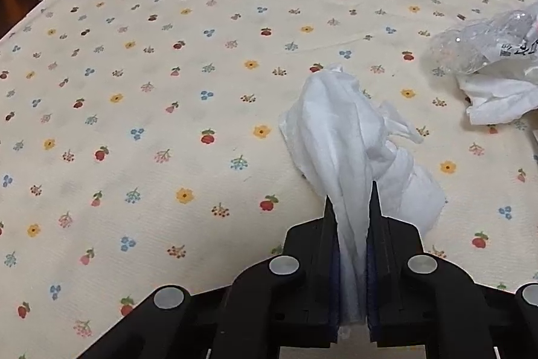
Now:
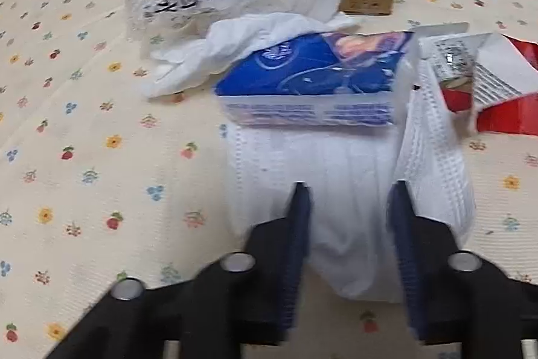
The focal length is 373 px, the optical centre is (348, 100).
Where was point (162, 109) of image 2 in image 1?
[482, 139]
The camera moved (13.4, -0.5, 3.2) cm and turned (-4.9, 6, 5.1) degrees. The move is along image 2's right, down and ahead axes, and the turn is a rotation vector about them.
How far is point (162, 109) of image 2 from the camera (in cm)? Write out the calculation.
Match in image 1: (482, 139)
Lens distortion: too large to triangulate
Depth ≈ 15.5 cm
